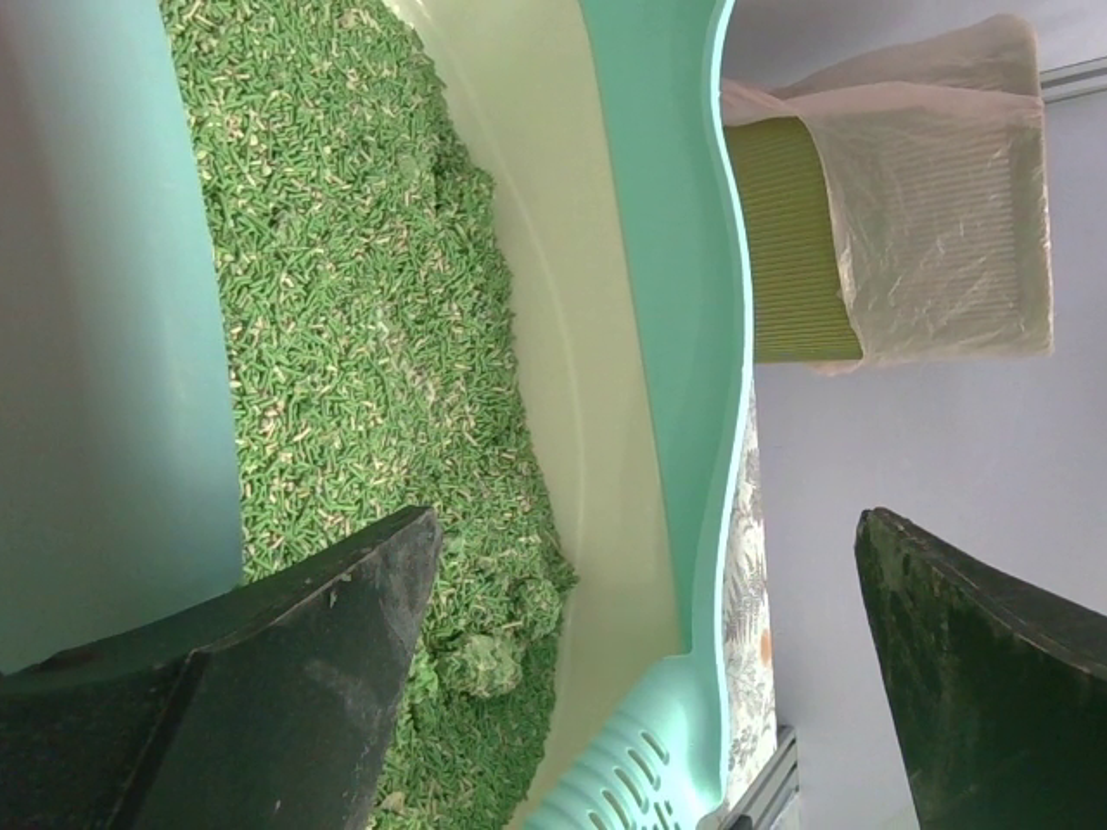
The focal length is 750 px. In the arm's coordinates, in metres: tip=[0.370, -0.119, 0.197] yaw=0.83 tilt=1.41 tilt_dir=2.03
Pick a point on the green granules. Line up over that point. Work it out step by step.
Green granules: pixel (336, 294)
Where the gripper would land: (123, 554)
Offset right in the picture ≈ 0.065 m
Offset up in the picture ≈ 0.115 m
Picture right, in the arm's axes = (cos(yaw), sin(yaw)) = (cos(0.83), sin(0.83)) = (0.675, 0.738)
Picture up, in the arm's axes = (-sin(yaw), cos(yaw)) = (-0.738, 0.675)
Move = offset right × picture right + offset up × picture up = 0.065 × (0.675, 0.738) + 0.115 × (-0.738, 0.675) = (-0.041, 0.126) m
Goal = tip + move = (0.370, -0.119) + (-0.041, 0.126) = (0.329, 0.007) m
Length of the move = √((-0.041)² + 0.126²) = 0.133 m
Lined up before the move (within 0.02 m)? 0.133 ≥ 0.02, so no
